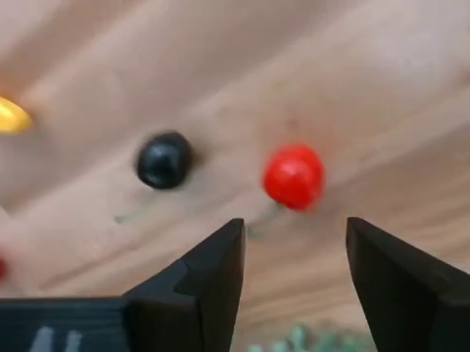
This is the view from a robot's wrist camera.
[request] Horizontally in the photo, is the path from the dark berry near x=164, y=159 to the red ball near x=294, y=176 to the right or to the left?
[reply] Right
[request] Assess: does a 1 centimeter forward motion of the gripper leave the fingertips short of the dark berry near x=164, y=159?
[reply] Yes
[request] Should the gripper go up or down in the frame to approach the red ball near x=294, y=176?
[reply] Up
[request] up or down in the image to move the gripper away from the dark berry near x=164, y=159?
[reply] Down
